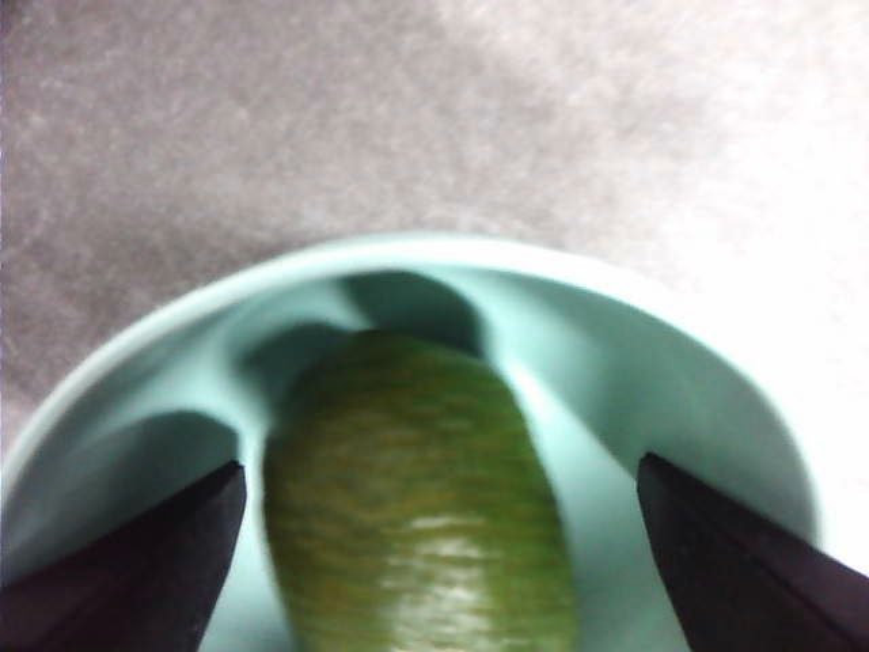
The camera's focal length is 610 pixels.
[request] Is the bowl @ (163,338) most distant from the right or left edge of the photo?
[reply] right
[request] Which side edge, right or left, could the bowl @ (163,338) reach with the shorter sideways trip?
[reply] left
